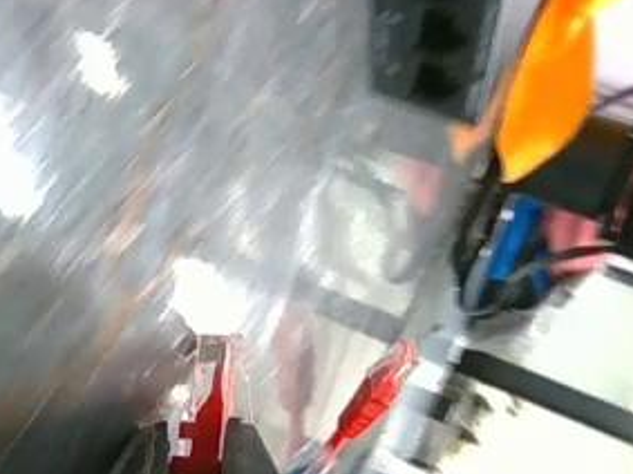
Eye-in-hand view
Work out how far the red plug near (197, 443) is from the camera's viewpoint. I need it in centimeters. 13.5
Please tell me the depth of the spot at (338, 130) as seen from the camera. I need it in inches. 7.5
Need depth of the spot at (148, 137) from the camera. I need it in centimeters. 10.7
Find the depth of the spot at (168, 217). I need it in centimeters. 12.1
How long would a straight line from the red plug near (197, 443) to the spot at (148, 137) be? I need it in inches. 2.1
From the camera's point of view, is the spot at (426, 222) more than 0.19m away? yes
